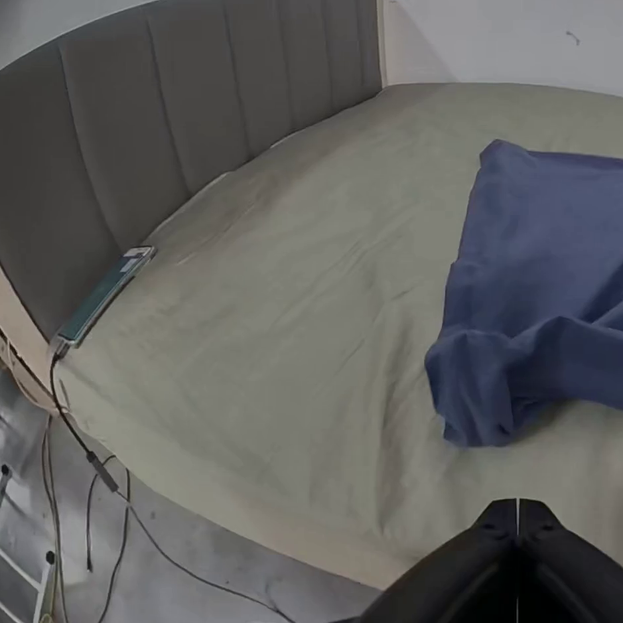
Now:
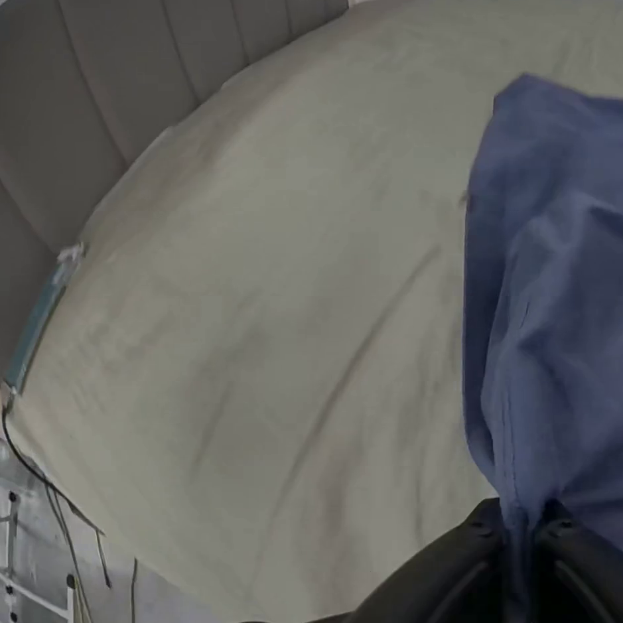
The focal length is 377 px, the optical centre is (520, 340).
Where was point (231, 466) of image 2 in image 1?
[272, 391]
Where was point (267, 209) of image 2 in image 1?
[313, 247]
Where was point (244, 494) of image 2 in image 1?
[277, 407]
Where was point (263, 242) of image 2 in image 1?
[309, 267]
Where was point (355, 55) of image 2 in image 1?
[383, 138]
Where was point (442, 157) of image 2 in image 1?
[439, 225]
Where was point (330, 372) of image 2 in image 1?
[349, 343]
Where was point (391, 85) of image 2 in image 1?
[409, 168]
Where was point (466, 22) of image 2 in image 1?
[475, 117]
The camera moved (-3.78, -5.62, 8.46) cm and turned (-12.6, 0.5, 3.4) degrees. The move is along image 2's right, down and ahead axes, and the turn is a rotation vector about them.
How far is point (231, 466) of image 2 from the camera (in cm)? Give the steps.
Same point in image 1: (272, 391)
Lens distortion: too large to triangulate
Depth ≈ 12.2 cm
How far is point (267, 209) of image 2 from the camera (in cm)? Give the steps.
Same point in image 1: (313, 247)
Lens distortion: too large to triangulate
Depth ≈ 20.5 cm
